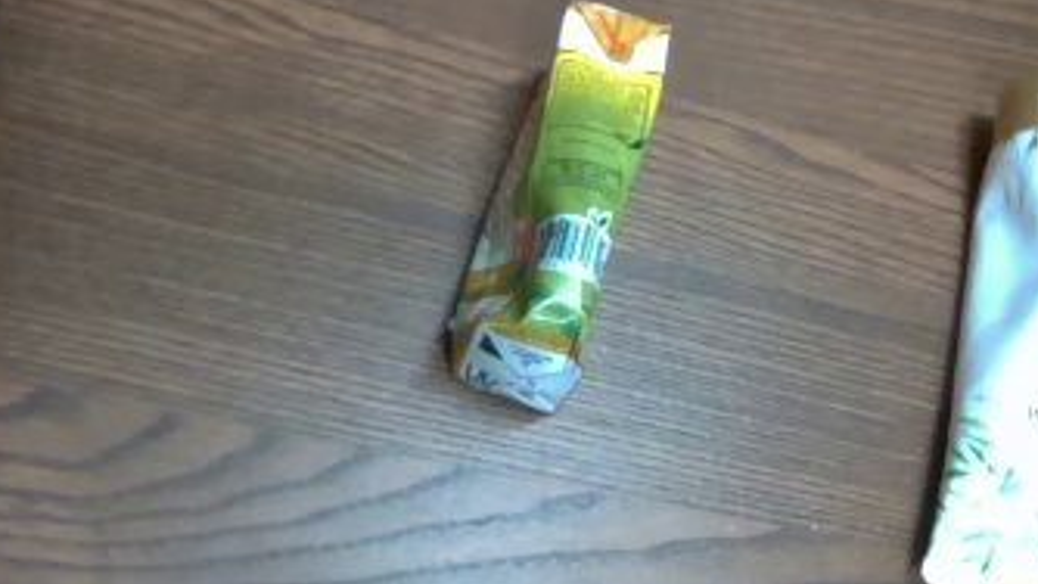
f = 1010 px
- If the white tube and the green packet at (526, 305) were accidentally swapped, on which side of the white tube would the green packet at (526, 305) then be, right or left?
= right
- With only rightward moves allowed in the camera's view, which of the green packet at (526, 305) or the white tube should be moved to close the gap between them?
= the green packet
